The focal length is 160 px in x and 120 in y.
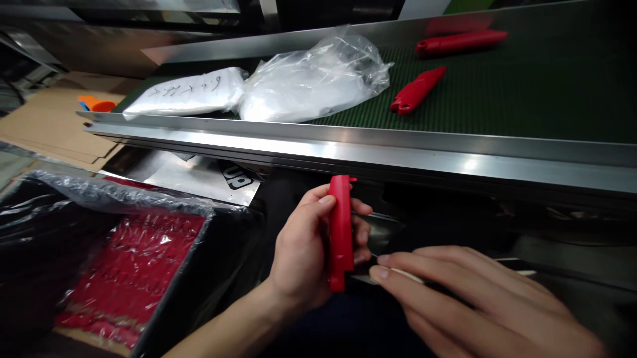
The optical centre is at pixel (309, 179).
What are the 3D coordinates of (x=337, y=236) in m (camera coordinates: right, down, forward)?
(0.024, 0.065, 0.136)

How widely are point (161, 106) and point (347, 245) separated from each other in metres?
0.43

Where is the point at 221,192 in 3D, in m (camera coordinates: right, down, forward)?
(-0.287, 0.056, 0.519)

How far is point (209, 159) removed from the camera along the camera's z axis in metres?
0.57

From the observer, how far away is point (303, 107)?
266 mm

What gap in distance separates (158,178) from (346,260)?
29.11 inches

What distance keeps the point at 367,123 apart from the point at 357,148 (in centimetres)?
7.0

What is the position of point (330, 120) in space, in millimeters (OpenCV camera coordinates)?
(37, -133, 266)

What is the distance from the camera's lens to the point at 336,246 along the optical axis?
0.438 feet

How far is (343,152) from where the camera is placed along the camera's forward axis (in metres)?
0.23

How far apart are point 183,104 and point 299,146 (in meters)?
0.26

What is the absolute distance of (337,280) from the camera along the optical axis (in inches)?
4.82

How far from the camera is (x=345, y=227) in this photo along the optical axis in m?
0.14

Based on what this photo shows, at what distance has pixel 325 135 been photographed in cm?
23.1

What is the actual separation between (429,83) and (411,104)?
5.9cm

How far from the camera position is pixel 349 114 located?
264mm

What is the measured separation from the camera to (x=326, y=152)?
23.2 cm

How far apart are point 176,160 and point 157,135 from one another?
13.50 inches
